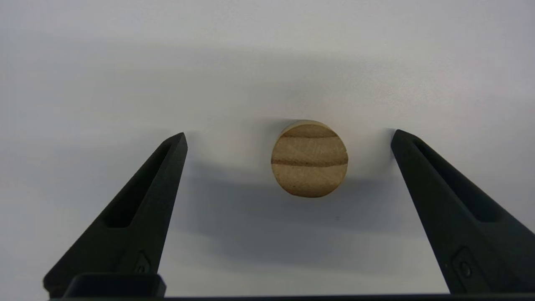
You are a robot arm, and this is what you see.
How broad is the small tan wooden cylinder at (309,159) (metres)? 0.031 m.
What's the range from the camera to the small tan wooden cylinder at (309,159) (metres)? 0.111 m.
